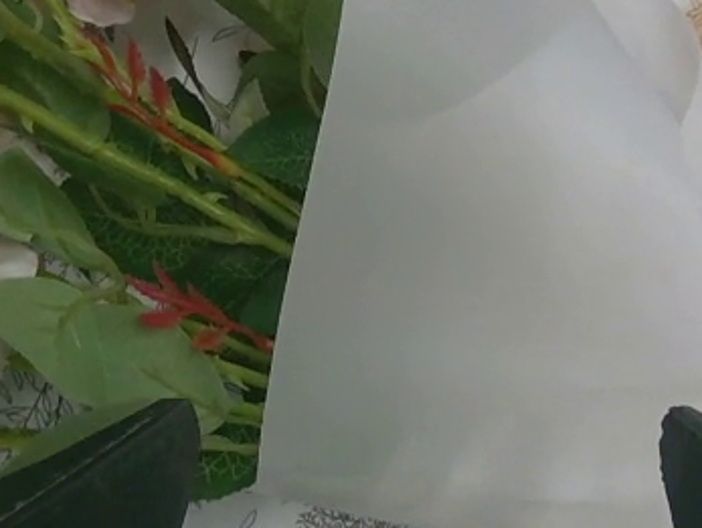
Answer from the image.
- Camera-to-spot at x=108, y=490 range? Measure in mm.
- Approximately 113 millimetres
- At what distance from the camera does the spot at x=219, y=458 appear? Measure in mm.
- Approximately 195 millimetres
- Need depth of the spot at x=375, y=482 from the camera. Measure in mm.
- Approximately 183 millimetres
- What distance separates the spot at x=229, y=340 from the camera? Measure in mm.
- Approximately 206 millimetres
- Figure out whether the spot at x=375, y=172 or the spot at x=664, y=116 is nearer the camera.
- The spot at x=375, y=172
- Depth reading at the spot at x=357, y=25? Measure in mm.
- Approximately 145 millimetres
